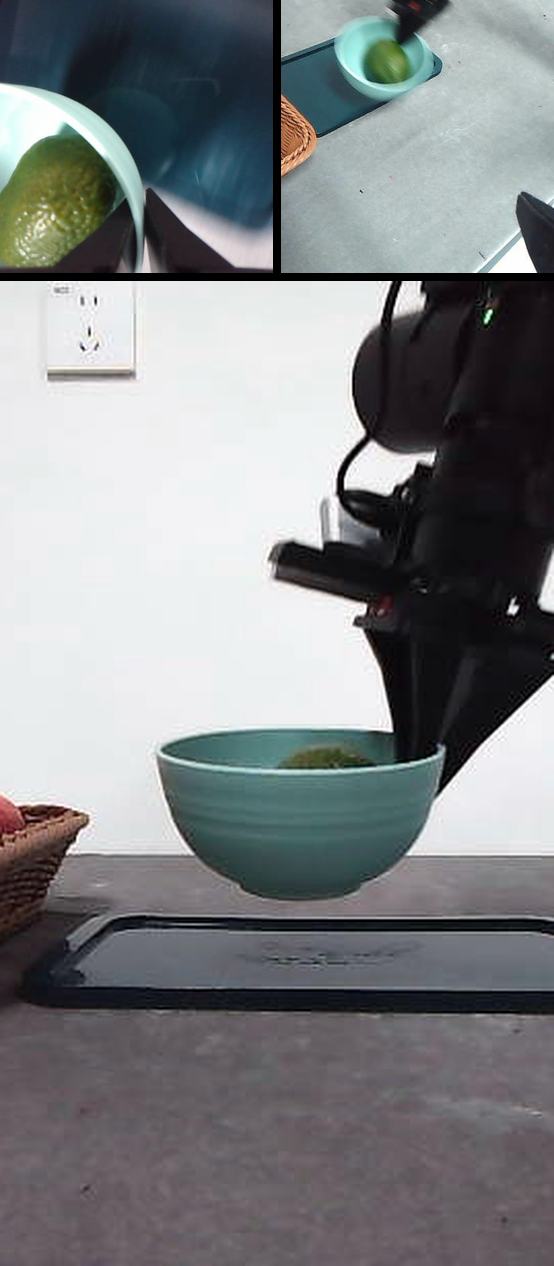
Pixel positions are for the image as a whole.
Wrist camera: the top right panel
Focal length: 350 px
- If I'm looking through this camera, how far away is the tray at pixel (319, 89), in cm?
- 51.3 centimetres
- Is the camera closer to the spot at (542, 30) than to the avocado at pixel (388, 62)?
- nope
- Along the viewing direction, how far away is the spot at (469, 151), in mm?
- 496 millimetres
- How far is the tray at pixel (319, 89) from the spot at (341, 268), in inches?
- 10.3 inches
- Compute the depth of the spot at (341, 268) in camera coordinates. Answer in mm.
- 376 millimetres
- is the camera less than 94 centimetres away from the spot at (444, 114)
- yep
